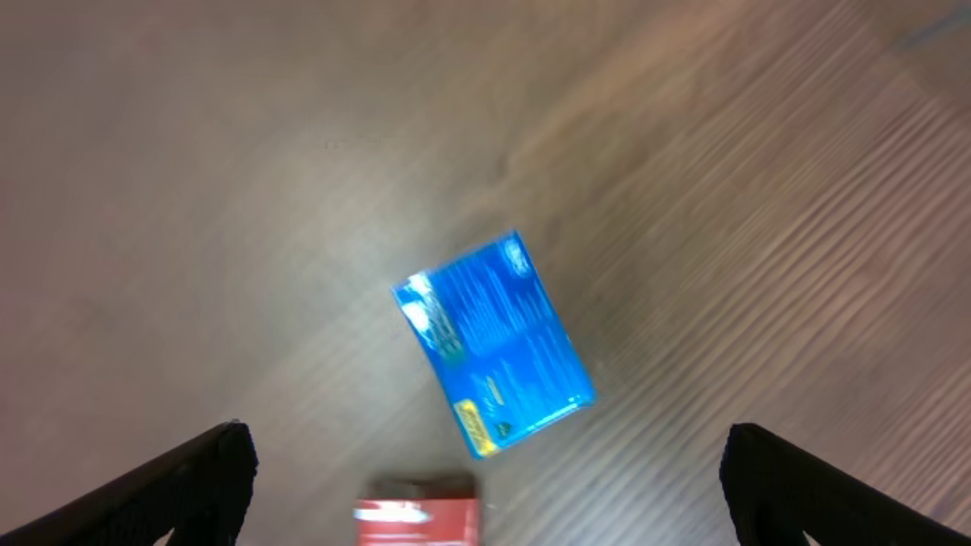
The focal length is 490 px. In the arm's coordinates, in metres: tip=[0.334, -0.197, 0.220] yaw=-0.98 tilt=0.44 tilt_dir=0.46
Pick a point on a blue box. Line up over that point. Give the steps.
Blue box: at (477, 308)
Going straight down, the gripper lands at: (462, 333)
Gap right in the image: about 0.009 m
Gap up in the image: about 0.016 m
Image right, in the arm's axes = (cos(yaw), sin(yaw)) = (cos(-0.98), sin(-0.98)) = (0.557, -0.830)
Image up, in the arm's axes = (-sin(yaw), cos(yaw)) = (0.830, 0.557)
Move = gap right * image right + gap up * image up = 0.009 * (0.557, -0.830) + 0.016 * (0.830, 0.557) = (0.018, 0.001) m
Goal = tip + move = (0.334, -0.197) + (0.018, 0.001) = (0.352, -0.196) m
Distance to move = sqrt(0.018^2 + 0.001^2) = 0.018 m
Lined up to begin with (within 0.02 m)? 0.018 < 0.02, so yes
